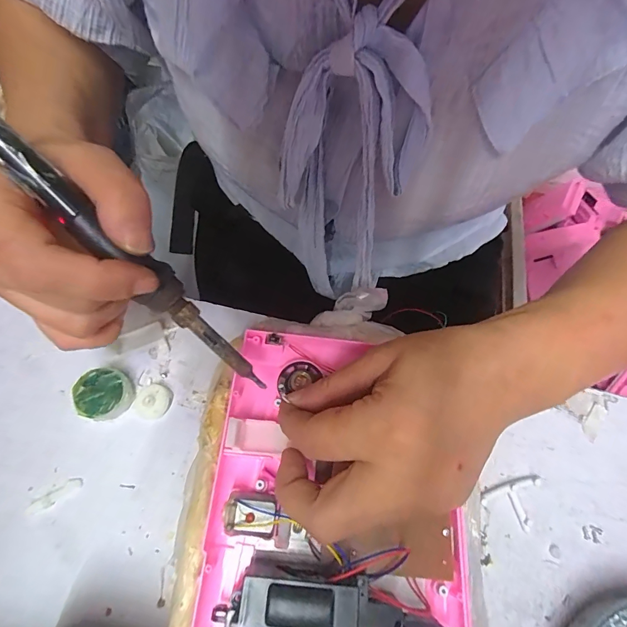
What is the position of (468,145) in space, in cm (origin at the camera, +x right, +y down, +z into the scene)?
(8.9, -9.7, 21.2)

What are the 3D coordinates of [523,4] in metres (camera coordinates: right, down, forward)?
(0.089, -0.131, 0.156)

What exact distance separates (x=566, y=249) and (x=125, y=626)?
0.75m

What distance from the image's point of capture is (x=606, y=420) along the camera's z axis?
263 millimetres

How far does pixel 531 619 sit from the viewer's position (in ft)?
0.69

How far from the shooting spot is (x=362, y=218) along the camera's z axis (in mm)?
234

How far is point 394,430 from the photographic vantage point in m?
0.15

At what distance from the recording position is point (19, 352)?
0.873 feet

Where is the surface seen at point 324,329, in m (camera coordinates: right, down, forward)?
(0.007, 0.011, 0.240)

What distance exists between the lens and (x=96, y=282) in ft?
0.48

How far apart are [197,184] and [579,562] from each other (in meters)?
0.43

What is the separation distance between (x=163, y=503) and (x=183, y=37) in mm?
264

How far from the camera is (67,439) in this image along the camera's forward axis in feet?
0.79

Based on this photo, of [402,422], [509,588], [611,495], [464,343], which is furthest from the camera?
[611,495]

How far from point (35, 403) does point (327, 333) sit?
0.21m

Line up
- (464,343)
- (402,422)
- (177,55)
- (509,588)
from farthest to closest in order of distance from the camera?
(509,588) → (177,55) → (464,343) → (402,422)

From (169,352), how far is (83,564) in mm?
132

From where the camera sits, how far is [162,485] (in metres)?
0.23

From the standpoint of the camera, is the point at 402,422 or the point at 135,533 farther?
the point at 135,533

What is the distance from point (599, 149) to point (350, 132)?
150 mm

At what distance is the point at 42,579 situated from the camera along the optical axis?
0.21 metres

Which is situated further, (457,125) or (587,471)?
(587,471)

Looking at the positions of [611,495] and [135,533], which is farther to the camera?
[611,495]
